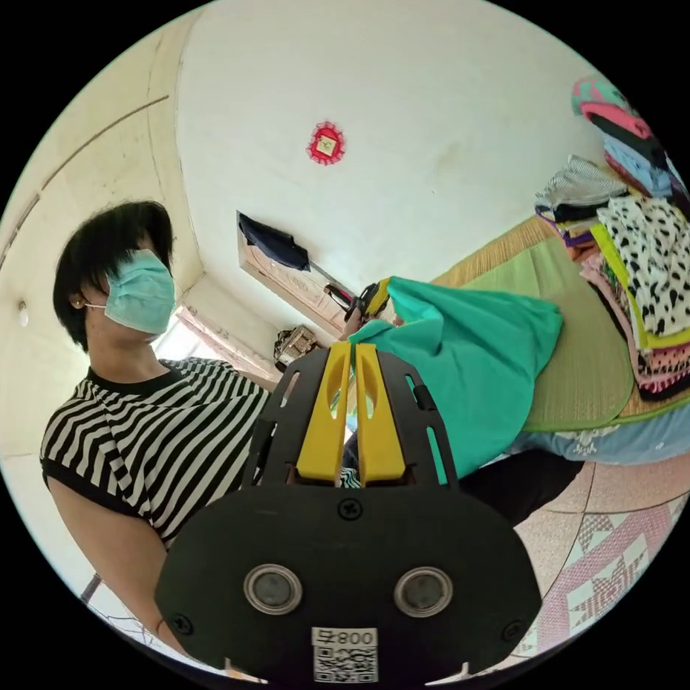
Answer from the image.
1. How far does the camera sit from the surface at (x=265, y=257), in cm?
255.2
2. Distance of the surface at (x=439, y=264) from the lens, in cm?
137.5
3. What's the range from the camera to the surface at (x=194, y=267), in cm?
332.8
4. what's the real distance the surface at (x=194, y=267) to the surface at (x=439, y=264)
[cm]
422.9
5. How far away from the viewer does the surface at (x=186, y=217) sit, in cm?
228.8
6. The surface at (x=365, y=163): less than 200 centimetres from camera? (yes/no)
Yes
